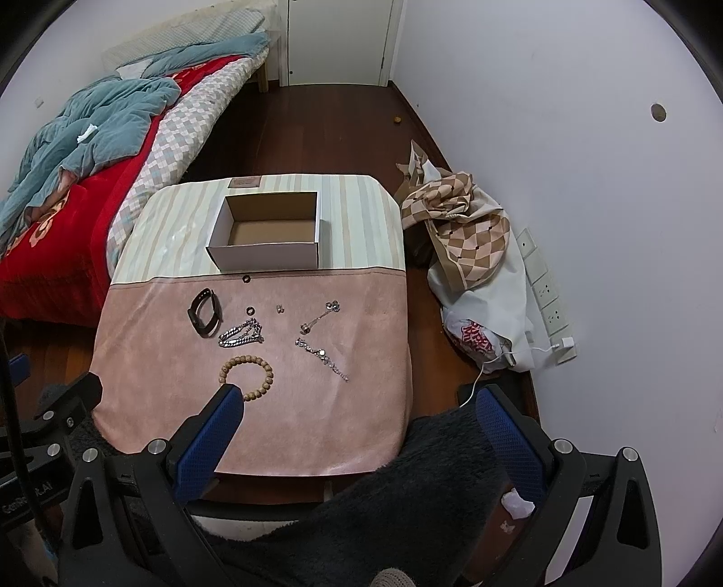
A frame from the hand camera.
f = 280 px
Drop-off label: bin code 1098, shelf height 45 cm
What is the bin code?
The bin code is 1098.
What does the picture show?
A robot gripper's view of a bedroom, with an open box, bracelets and other small jewelry laid out on a pink and striped table cover.
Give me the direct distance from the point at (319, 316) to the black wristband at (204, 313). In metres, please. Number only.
0.196
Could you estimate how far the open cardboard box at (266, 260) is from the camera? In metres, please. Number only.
0.433
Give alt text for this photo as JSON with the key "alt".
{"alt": "Jewelry and an open box on a covered table in a bedroom, seen between two gripper fingers with blue pads"}
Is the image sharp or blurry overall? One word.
Sharp
